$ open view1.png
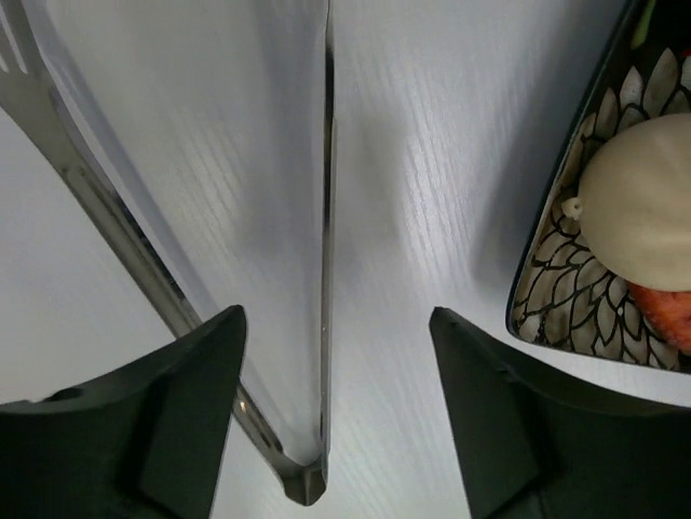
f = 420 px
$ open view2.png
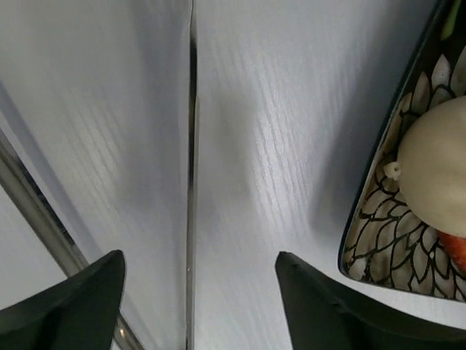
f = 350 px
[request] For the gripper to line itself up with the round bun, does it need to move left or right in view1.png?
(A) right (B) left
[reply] A
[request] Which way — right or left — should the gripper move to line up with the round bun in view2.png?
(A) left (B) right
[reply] B
